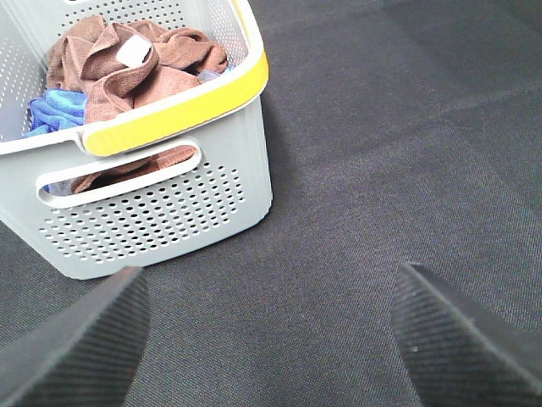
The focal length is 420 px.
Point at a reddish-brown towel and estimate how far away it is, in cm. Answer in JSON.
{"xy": [126, 64], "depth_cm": 45.1}
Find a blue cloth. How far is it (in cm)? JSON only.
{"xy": [55, 111], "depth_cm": 47.5}
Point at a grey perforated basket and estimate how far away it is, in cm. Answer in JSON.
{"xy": [161, 211], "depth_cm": 36.7}
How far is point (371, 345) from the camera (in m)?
0.35
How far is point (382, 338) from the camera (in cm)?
35.4
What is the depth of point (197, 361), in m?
0.36
